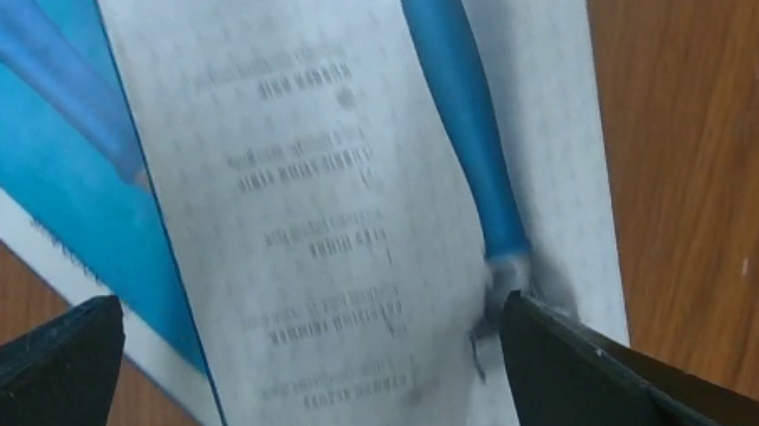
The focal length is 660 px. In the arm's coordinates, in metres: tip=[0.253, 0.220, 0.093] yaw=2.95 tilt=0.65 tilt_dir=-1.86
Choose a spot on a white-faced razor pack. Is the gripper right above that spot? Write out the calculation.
White-faced razor pack: at (336, 203)
Going straight down, the gripper lands at: (305, 289)
Error right in the image ≈ 0.008 m
Error up in the image ≈ 0.022 m
Image right, in the arm's axes = (cos(yaw), sin(yaw)) = (cos(2.95), sin(2.95)) = (-0.982, 0.190)
Image up, in the arm's axes = (-sin(yaw), cos(yaw)) = (-0.190, -0.982)
Move = error right × image right + error up × image up = 0.008 × (-0.982, 0.190) + 0.022 × (-0.190, -0.982) = (-0.012, -0.020) m
New position = tip + move = (0.253, 0.220) + (-0.012, -0.020) = (0.241, 0.200) m
Length of the move = √((-0.012)² + (-0.020)²) = 0.023 m
Lined up (within 0.02 m)? 0.023 ≥ 0.02, so no
